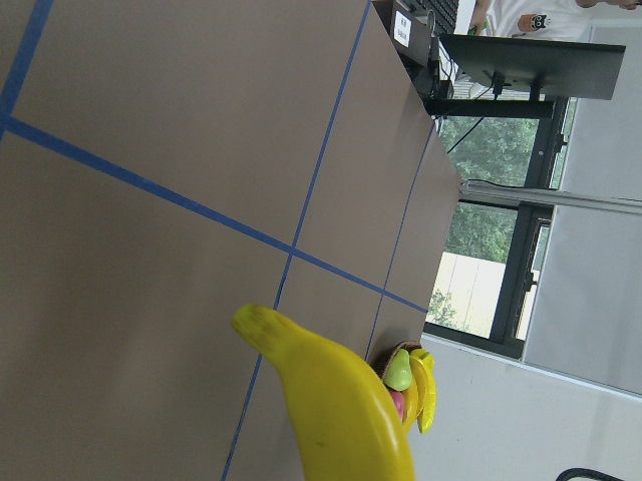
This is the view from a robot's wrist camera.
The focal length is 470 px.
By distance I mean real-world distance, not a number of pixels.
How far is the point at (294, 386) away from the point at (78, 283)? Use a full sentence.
The straight-line distance between the point at (294, 386) and the point at (78, 283) is 278 millimeters.
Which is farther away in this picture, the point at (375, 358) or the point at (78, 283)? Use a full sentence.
Between the point at (375, 358) and the point at (78, 283), the one lying at greater depth is the point at (375, 358).
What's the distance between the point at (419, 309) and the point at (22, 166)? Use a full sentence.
A string stretched from the point at (419, 309) to the point at (22, 166) would measure 1077 millimeters.
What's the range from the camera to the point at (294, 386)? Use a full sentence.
Seen from the camera, the point at (294, 386) lies at a depth of 172 millimeters.
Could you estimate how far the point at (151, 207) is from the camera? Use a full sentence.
The camera is separated from the point at (151, 207) by 425 millimeters.
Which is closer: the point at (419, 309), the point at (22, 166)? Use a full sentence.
Of the point at (419, 309) and the point at (22, 166), the one in front from the camera's view is the point at (22, 166).
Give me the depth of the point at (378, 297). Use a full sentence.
Seen from the camera, the point at (378, 297) lies at a depth of 973 millimeters.
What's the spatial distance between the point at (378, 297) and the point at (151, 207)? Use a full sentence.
The point at (378, 297) and the point at (151, 207) sit about 630 millimeters from each other.
